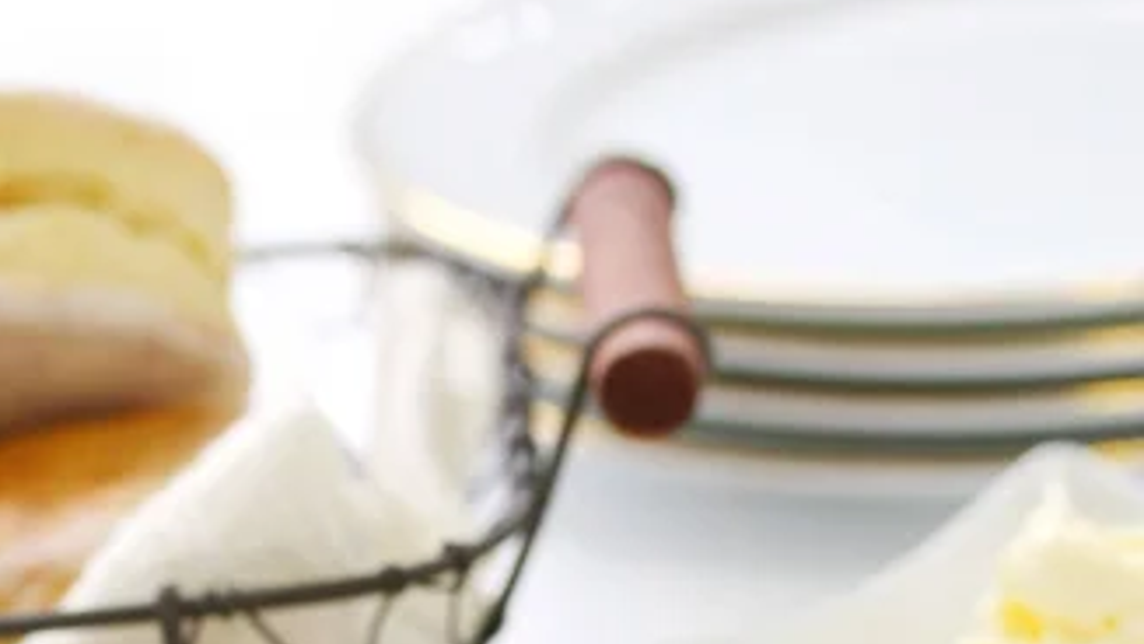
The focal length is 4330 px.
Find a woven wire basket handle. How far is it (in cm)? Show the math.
Position in the image: (634, 299)
Endpoints: (613, 159), (655, 435)
Span in pixels = sqrt((655 - 613)**2 + (435 - 159)**2) = 279 px
Physical span ~ 3.8 cm
Depth = focal length * physical span / span in pixels = 4330 * 3.8 / 279 = 59.0 cm
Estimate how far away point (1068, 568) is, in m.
0.557
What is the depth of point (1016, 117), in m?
0.800
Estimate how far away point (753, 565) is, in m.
0.720
